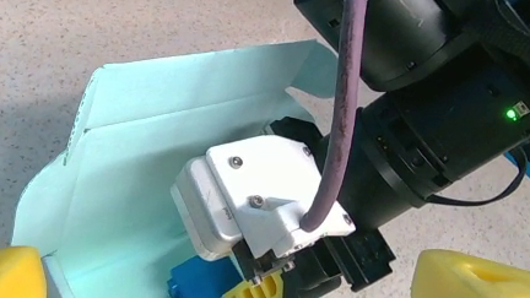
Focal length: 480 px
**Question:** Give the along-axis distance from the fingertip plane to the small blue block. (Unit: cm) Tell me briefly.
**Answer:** About 15.2cm along the axis.

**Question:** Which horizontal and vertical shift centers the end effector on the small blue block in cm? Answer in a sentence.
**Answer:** Slide 1.9cm left and 17.6cm down.

